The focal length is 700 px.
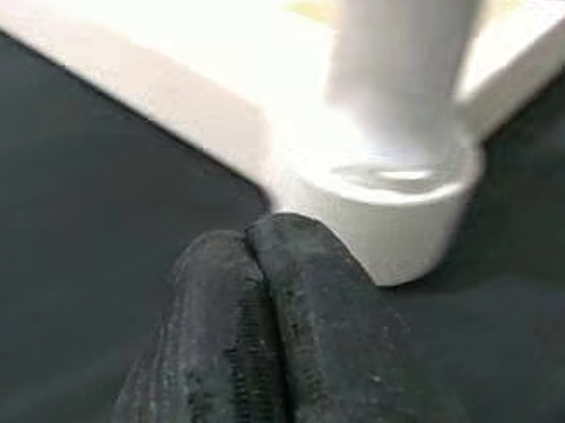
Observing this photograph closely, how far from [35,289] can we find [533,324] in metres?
0.133

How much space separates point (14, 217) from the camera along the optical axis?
0.681 ft

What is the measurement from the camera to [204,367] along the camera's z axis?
0.065 m

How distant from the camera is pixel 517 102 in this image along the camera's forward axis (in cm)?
26.9

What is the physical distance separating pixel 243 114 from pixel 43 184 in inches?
2.68

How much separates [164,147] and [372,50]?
10.6 centimetres

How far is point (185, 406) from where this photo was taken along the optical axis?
0.203 ft

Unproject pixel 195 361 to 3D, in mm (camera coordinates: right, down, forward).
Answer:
(-8, 14, 65)

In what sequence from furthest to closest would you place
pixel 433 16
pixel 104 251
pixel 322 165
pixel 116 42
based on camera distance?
pixel 116 42
pixel 104 251
pixel 322 165
pixel 433 16

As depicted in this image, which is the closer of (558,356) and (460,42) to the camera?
(460,42)

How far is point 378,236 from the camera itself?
0.585 ft

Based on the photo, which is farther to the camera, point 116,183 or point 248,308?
point 116,183

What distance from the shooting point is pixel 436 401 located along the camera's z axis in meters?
0.066

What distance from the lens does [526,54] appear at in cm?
25.1

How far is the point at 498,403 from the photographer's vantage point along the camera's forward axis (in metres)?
0.175

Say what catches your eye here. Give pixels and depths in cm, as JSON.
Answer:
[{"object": "socket", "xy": [384, 202], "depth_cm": 17.3}]

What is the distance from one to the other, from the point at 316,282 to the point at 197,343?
0.59 inches

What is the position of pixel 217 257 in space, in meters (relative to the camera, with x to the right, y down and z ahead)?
(-0.008, 0.005, 0.082)
